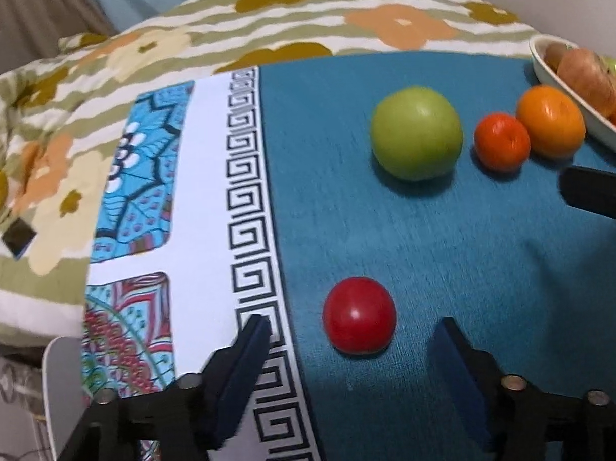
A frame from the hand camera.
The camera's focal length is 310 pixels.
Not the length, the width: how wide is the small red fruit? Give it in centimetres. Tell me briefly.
I'd say 3.1 cm.
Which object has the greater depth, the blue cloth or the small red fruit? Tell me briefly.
The blue cloth.
